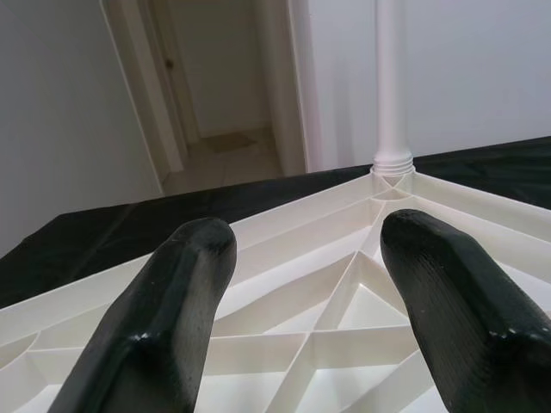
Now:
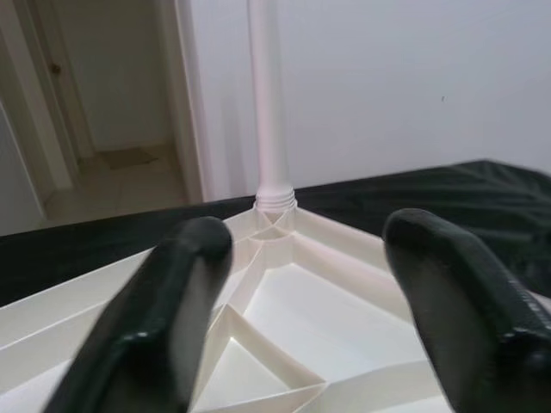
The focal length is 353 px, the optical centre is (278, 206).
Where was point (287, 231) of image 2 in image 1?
[408, 193]
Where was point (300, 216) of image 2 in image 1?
[420, 180]
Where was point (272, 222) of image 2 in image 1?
[391, 185]
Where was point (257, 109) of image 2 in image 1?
[379, 72]
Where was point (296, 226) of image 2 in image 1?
[415, 190]
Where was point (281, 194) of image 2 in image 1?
[400, 159]
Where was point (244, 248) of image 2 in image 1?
[365, 207]
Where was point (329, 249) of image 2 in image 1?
[452, 210]
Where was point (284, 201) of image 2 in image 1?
[403, 166]
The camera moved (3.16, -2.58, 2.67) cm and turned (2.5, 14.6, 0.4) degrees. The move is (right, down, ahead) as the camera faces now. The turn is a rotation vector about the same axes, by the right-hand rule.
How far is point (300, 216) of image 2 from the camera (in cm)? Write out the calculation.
In image 1: (420, 180)
Lens distortion: small
With the camera's turn undone = (420, 180) rotated by (-2.5, -14.6, -0.4) degrees = (323, 196)
Parallax in x = 323 - 300 = 23 px
Pixels from centre = 323 - 278 = 45 px
Depth = (focal length * move right - pixels from centre * move ahead) / parallax = (353 * 3.16 - 45 * 2.67) / 23 = (1115.48 - 120.15) / 23 = 995.33 / 23 = 43.3 cm
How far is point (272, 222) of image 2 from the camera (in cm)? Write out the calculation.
In image 1: (391, 185)
Lens distortion: small
With the camera's turn undone = (391, 185) rotated by (-2.5, -14.6, -0.4) degrees = (297, 201)
Parallax in x = 297 - 272 = 25 px
Pixels from centre = 297 - 278 = 19 px
Depth = (focal length * move right - pixels from centre * move ahead) / parallax = (353 * 3.16 - 19 * 2.67) / 25 = (1115.48 - 50.73) / 25 = 1064.75 / 25 = 42.6 cm
